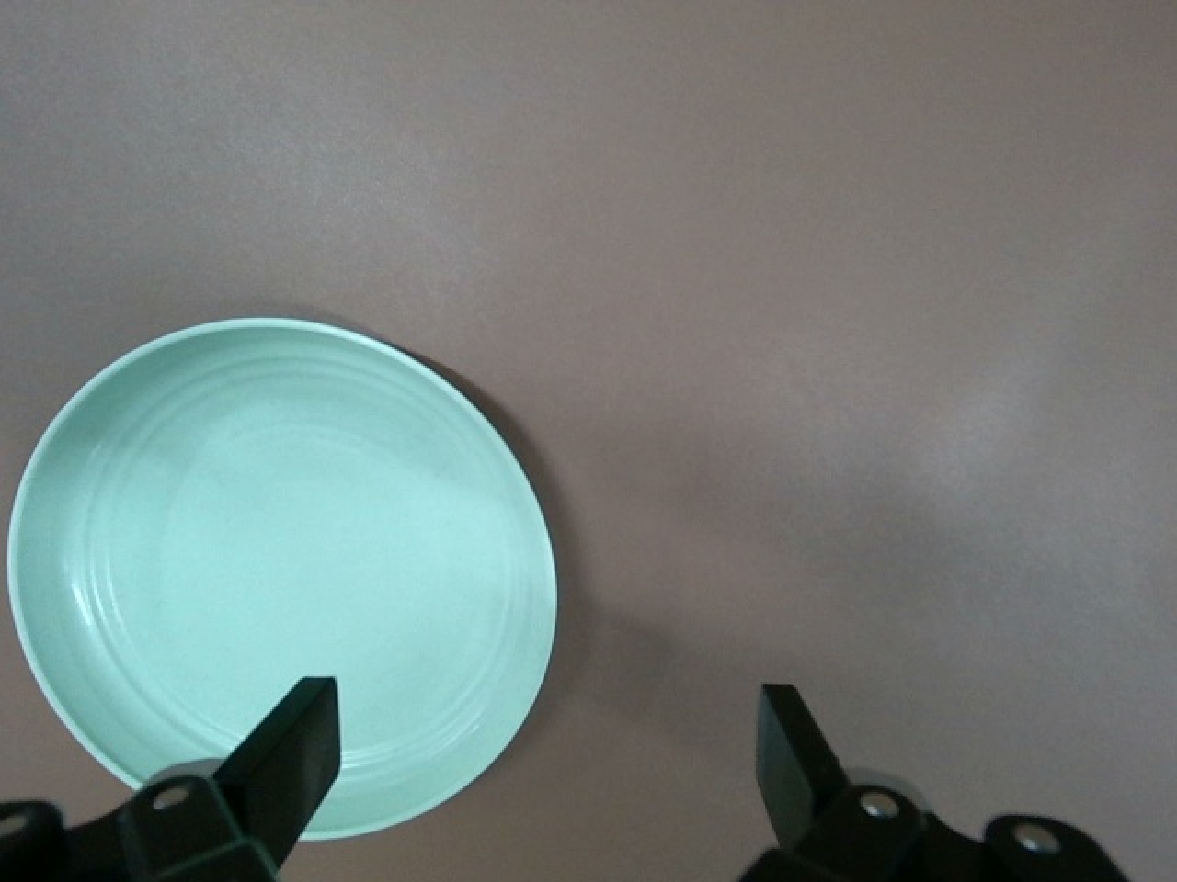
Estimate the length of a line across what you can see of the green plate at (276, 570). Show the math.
True size ~ 19.9 cm
Opposite edges: (17, 491), (550, 652)
Size in the image = sqrt((550 - 17)**2 + (652 - 491)**2) = 557 px
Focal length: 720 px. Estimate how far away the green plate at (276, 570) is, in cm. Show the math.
Depth = focal length * true size / size in the image = 720 * 19.9 / 557 = 25.7 cm
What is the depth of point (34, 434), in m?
0.276
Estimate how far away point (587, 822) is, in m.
0.306
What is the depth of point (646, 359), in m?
0.274
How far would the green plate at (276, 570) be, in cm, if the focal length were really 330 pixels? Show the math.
Depth = focal length * true size / size in the image = 330 * 19.9 / 557 = 11.8 cm
